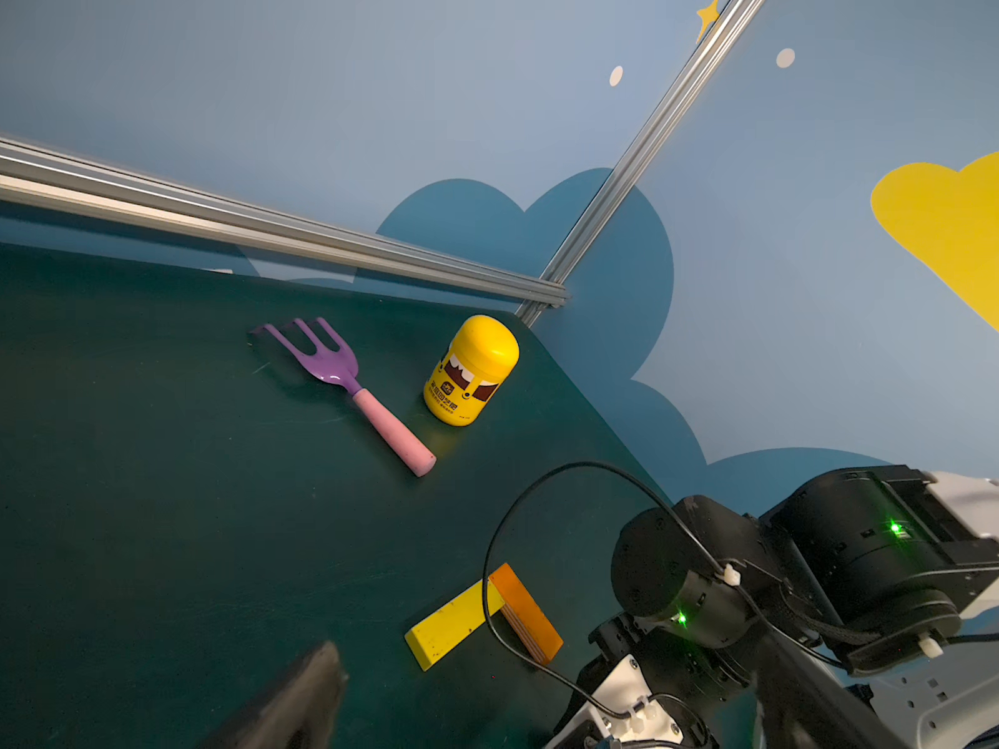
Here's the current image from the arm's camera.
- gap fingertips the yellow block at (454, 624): 10 inches
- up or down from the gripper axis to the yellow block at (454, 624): down
